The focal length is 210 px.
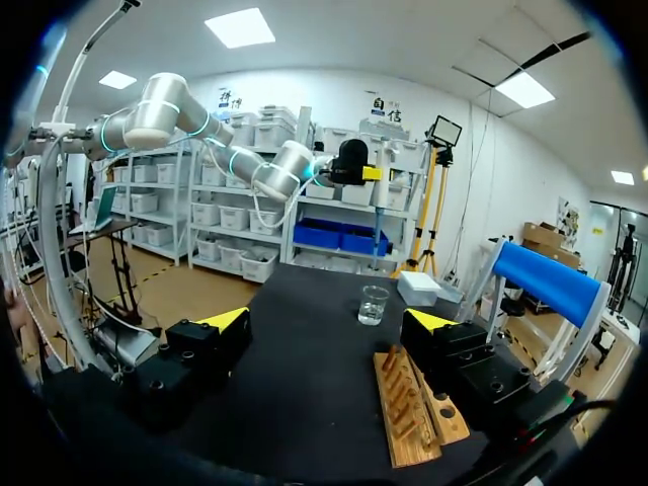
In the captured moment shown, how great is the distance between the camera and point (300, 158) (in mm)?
555

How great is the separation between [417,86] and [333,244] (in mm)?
2239

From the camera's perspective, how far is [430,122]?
2.120 m

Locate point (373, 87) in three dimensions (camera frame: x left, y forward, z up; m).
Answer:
(-0.538, 2.083, 1.791)

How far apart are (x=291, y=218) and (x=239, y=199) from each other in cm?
91.6

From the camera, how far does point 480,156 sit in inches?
84.97

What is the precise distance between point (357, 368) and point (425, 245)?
232.1cm

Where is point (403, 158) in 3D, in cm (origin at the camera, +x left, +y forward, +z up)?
(-67.7, 175.8, 70.3)

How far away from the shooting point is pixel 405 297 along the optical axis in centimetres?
62.1

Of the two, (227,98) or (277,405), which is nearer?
(277,405)

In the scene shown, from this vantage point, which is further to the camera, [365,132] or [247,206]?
[247,206]

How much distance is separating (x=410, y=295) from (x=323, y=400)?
43.0 cm

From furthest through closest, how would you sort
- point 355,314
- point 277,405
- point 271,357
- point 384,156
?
point 355,314, point 384,156, point 271,357, point 277,405

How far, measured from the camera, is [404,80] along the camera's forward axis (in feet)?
6.654

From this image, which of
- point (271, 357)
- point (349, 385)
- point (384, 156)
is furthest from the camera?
point (384, 156)

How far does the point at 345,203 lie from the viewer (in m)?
1.826

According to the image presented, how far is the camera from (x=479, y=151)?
2122 millimetres

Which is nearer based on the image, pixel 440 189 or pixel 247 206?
pixel 440 189

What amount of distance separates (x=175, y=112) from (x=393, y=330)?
747mm

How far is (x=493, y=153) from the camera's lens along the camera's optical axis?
2.127 meters

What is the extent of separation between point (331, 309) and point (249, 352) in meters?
0.258

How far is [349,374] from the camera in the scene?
12.67 inches

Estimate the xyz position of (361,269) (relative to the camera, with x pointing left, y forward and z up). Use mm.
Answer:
(-341, 2143, -341)
